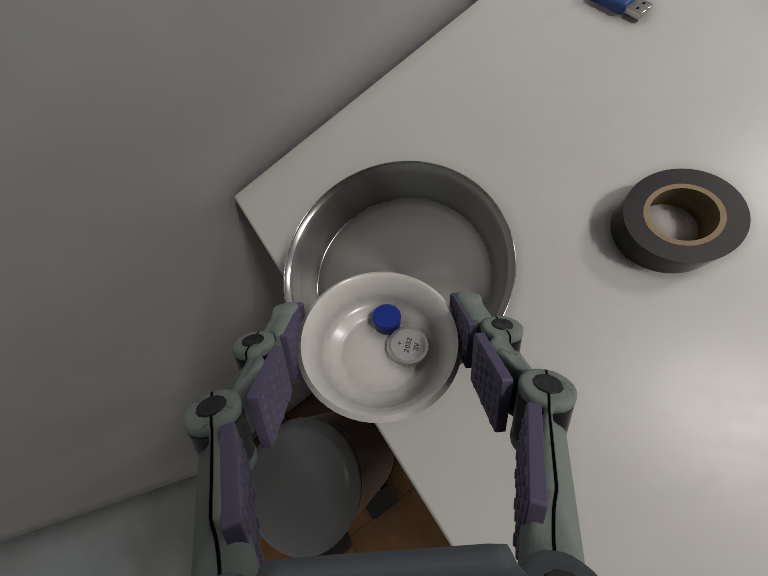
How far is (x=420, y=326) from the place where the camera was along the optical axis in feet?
0.509

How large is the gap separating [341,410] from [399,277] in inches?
2.59

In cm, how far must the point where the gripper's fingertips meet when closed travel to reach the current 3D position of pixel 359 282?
2.9

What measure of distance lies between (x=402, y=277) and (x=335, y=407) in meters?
0.066

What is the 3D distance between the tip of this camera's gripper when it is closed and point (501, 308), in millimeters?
80

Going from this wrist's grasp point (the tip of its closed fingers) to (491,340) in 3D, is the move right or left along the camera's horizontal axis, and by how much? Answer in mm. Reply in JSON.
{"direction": "right", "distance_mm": 40}

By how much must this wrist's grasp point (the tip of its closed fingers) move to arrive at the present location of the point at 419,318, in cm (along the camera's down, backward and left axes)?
(-0.5, -1.8, -2.0)

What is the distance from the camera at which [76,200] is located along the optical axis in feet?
0.774

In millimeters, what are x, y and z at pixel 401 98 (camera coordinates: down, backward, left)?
(-172, -290, -16)

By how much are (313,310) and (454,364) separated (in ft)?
0.214

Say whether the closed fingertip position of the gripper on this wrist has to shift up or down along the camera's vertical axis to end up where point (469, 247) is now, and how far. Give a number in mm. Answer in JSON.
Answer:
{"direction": "up", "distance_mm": 48}

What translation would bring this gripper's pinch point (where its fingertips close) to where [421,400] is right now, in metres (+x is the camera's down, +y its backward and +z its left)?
(0.022, 0.019, -0.016)

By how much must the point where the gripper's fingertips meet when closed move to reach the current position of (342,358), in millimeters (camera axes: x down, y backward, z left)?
(13, -10, 17)

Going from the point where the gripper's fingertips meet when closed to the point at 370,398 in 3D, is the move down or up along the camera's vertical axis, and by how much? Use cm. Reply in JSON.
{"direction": "down", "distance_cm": 2.7}

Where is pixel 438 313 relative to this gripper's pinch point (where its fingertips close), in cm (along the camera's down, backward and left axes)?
(-0.8, -0.8, -2.7)

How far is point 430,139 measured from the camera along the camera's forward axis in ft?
0.886

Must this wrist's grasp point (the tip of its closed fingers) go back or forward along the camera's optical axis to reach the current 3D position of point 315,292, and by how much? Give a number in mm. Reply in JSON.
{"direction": "forward", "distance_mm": 102}

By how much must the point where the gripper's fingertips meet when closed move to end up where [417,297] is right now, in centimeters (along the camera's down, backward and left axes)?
(-1.6, -1.5, -1.8)

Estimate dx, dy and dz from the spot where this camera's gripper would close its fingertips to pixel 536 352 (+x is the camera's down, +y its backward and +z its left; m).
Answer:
(0.021, -0.067, -0.101)

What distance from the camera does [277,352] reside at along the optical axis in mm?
112
